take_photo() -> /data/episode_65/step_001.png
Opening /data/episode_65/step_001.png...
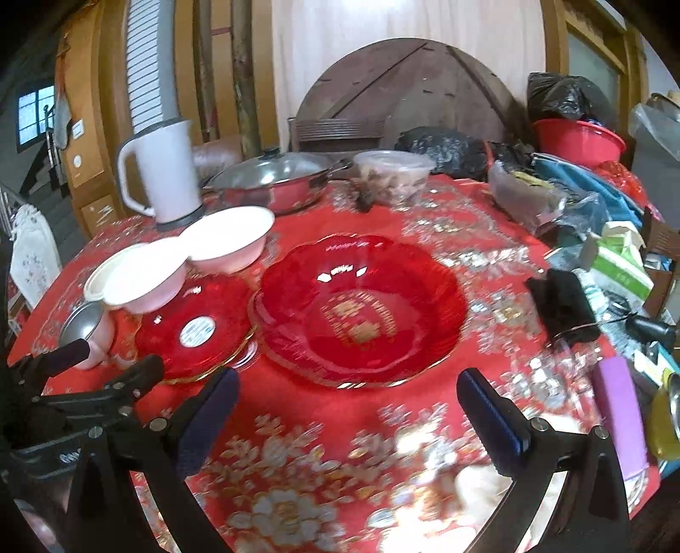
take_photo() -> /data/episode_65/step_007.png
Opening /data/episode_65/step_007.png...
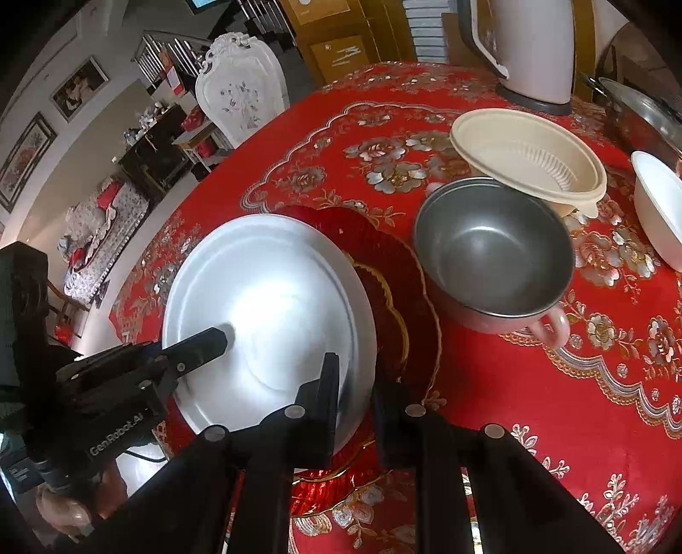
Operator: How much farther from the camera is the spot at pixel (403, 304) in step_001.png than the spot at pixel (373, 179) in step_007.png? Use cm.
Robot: 4.4 centimetres
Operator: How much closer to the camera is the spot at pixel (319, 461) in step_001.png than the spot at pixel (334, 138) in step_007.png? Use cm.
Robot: 14.6 centimetres
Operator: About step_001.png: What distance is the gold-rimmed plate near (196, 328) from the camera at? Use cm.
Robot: 26.8 centimetres
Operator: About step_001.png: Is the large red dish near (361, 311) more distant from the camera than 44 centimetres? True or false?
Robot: False
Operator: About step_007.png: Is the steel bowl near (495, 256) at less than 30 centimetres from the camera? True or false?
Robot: True
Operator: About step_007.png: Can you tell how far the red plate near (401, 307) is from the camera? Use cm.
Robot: 13.4 centimetres
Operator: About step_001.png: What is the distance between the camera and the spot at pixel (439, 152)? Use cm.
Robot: 70.8 centimetres
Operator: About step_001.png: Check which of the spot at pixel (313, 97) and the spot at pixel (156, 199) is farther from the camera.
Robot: The spot at pixel (313, 97)
